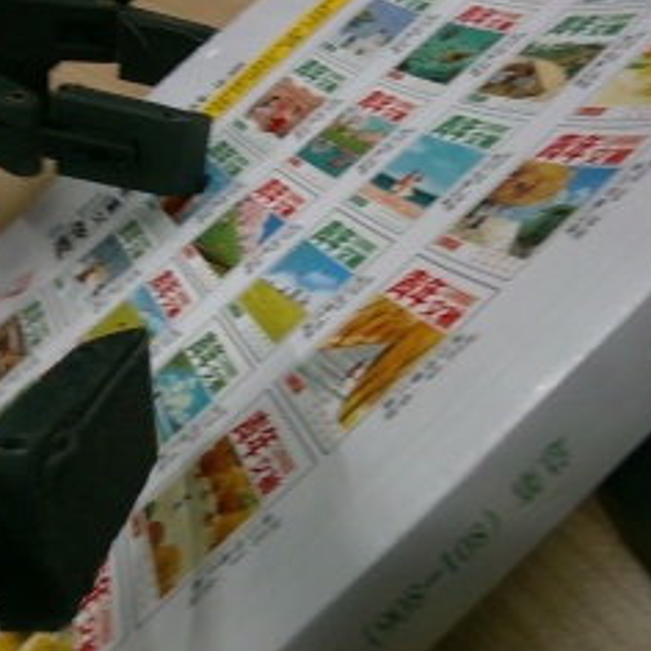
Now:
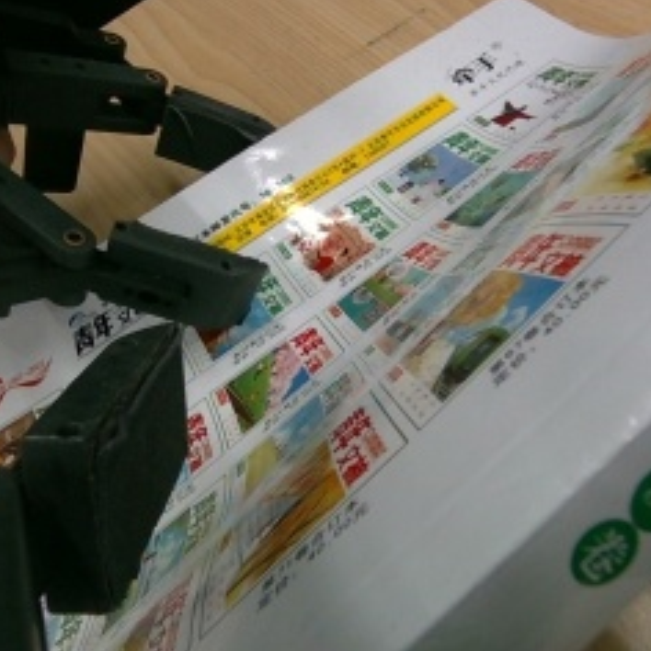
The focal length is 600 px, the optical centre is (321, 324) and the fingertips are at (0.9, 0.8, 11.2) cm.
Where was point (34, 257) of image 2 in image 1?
out of view
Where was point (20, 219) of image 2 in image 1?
out of view
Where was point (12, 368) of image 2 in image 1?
[0, 284]
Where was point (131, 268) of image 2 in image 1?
[77, 128]
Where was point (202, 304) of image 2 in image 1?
[154, 165]
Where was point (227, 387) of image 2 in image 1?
[194, 243]
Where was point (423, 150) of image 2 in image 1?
[362, 7]
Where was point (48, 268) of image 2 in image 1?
out of view
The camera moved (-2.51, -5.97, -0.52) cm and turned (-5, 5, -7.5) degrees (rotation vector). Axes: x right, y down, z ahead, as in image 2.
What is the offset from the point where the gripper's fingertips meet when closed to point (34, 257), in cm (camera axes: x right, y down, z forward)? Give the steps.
In image 1: out of view, so can't triangulate
Depth by eye ≈ 14.0 cm
Right of the camera = (x − centre x) × depth / focal length = (34 − 321) × 14.0 / 600 = -6.7 cm
Down from the camera = (y − centre y) × depth / focal length = (257 − 324) × 14.0 / 600 = -1.6 cm
Offset = (right, down, depth) − fingertips = (-6.7, -1.6, 14.0) − (0.9, 0.8, 11.2) = (-7.6, -2.4, 2.8) cm
Between the fingers? no
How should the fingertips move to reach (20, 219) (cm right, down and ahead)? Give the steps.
In image 1: out of view, so can't triangulate
Depth by eye ≈ 13.8 cm
Right of the camera = (x − centre x) × depth / focal length = (20 − 321) × 13.8 / 600 = -6.9 cm
Down from the camera = (y − centre y) × depth / focal length = (219 − 324) × 13.8 / 600 = -2.4 cm
Offset = (right, down, depth) − fingertips = (-6.9, -2.4, 13.8) − (0.9, 0.8, 11.2) = (-7.8, -3.2, 2.6) cm
Between the fingers? no
